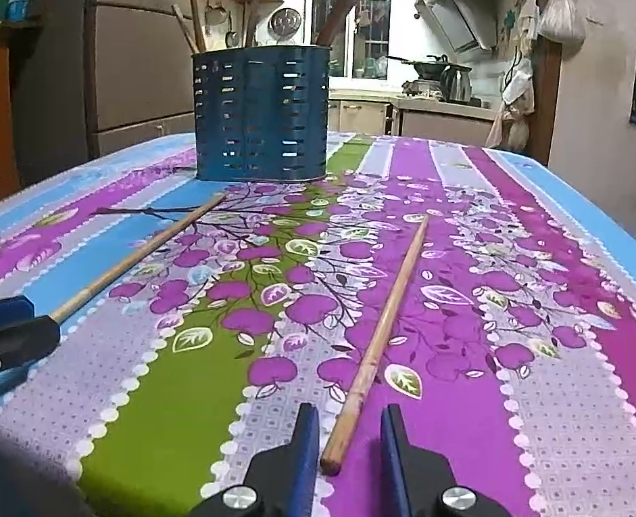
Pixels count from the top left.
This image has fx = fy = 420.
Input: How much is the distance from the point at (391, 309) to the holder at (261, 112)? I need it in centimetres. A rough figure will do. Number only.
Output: 29
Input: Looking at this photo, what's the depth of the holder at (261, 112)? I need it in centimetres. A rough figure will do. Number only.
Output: 40
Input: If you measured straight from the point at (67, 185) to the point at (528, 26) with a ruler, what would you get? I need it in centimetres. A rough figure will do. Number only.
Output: 165
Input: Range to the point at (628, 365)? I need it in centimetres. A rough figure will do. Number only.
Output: 15
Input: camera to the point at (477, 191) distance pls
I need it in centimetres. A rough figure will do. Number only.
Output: 42
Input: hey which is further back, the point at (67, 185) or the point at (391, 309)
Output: point at (67, 185)
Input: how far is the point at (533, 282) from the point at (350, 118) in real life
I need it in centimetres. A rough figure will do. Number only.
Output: 312
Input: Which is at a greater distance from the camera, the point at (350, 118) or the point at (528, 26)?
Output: point at (350, 118)
